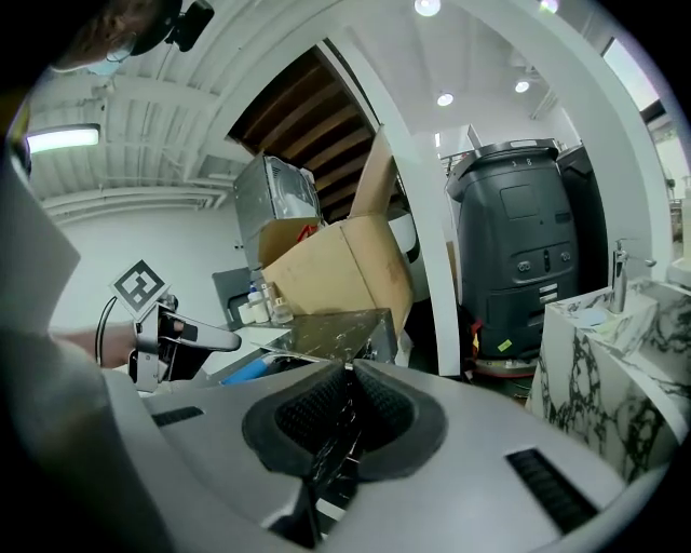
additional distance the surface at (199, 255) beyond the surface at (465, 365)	127.6 cm
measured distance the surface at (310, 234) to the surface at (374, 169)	40.1 cm
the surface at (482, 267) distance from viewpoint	62.8 cm
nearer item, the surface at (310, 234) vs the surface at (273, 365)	the surface at (273, 365)
